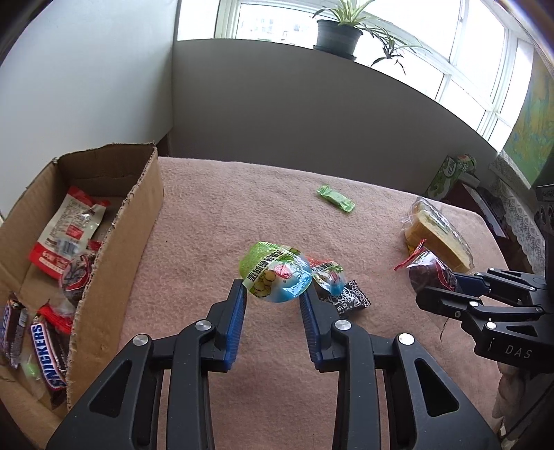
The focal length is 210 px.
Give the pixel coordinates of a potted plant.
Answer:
[338, 33]

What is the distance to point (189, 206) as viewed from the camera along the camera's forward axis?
0.693 ft

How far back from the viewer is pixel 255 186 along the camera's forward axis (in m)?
0.249

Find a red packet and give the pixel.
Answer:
(69, 231)

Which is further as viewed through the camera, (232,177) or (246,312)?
(232,177)

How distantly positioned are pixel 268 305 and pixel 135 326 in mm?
105

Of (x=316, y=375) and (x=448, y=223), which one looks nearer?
(x=316, y=375)

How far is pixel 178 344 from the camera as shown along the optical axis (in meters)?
0.064

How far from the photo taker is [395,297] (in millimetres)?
175

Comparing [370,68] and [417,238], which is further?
[370,68]

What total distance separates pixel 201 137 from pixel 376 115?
619 millimetres

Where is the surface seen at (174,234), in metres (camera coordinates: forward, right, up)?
(0.184, -0.092, -0.004)

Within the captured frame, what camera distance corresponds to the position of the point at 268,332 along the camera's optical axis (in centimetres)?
14.1

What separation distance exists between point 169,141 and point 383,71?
80.0cm

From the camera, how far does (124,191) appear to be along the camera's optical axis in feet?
0.644

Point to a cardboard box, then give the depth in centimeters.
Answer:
[115, 228], 10.3 centimeters

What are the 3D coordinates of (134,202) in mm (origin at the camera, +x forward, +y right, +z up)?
(128, -99, 20)

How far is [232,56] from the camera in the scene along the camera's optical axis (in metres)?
0.472

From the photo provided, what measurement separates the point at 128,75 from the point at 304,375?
58.9 centimetres

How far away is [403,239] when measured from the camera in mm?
232
